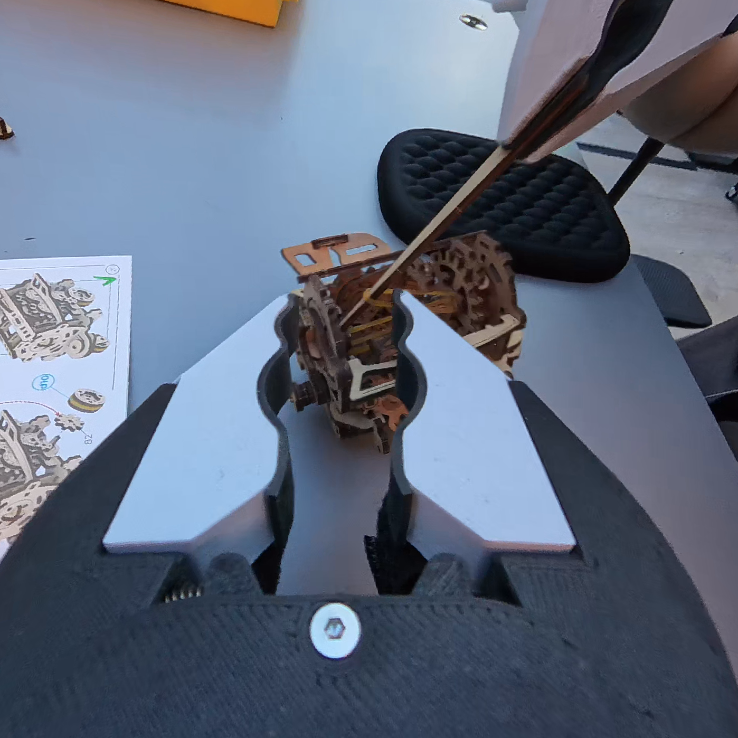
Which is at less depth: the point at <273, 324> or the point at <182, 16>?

The point at <273, 324>

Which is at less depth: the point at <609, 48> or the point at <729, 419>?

The point at <609, 48>

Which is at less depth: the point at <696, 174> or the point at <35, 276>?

The point at <35, 276>

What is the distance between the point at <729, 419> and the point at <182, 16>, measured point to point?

Around 519 mm

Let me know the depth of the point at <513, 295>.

Around 166 mm

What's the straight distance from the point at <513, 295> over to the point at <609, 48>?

Around 80 mm

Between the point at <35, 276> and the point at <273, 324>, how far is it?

Around 166 mm

